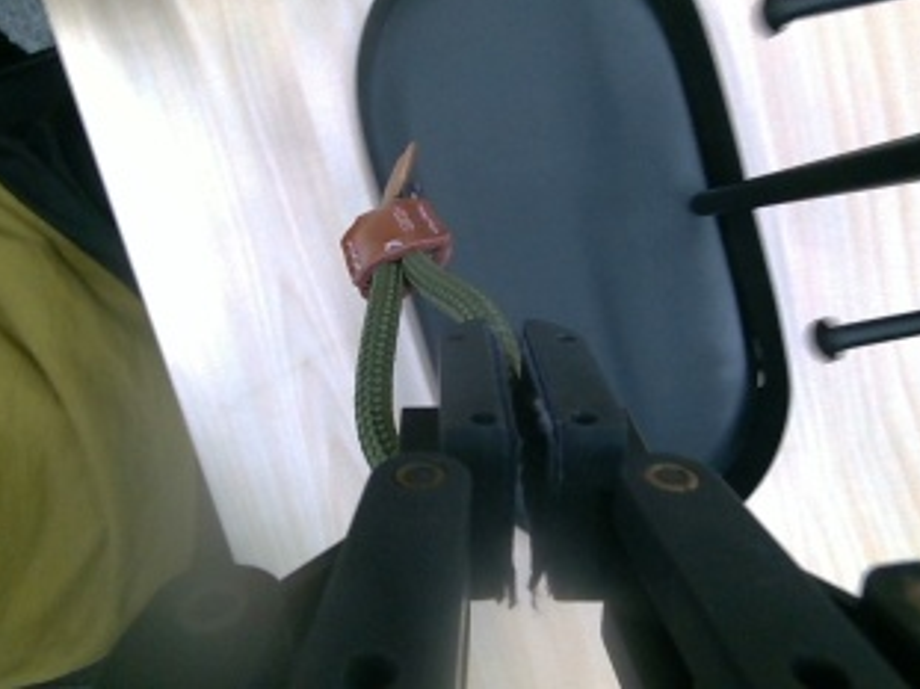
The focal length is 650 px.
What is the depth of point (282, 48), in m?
0.300
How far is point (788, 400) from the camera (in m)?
0.286
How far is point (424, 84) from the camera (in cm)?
30.0
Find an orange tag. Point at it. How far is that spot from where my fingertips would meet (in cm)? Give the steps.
Where the fingertips would meet: pixel (499, 371), depth ~ 11.2 cm
Orange tag: pixel (400, 229), depth ~ 15.8 cm
Ahead = object depth - fingertip depth = 15.8 - 11.2 = 4.6 cm
Right of the fingertips ~ -2.1 cm
Down from the fingertips ~ -3.2 cm
Straight-line distance = sqrt(ahead**2 + right**2 + down**2) = sqrt(4.6**2 + (-2.1)**2 + (-3.2)**2) = 6.0 cm
